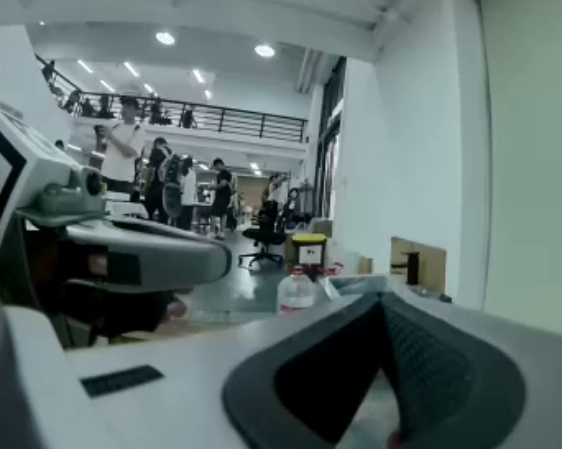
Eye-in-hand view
The estimated depth of the spot at pixel column 265, row 254 from the camera is 3.88 m.
Taking depth into account, the spot at pixel column 431, row 4 and the spot at pixel column 431, row 17 are 0.13 m apart.
The camera sees the spot at pixel column 393, row 193 at a depth of 1.61 m.
The spot at pixel column 199, row 51 is at a depth of 5.79 m.
The z-distance from the camera to the spot at pixel column 308, row 260 is 2.90 m.
Along the camera's viewing axis, the spot at pixel column 431, row 4 is 1.07 m out.
The vector from the spot at pixel column 308, row 260 to the spot at pixel column 444, row 196 has a length of 2.01 m.
Seen from the camera, the spot at pixel column 431, row 17 lies at a depth of 1.08 m.
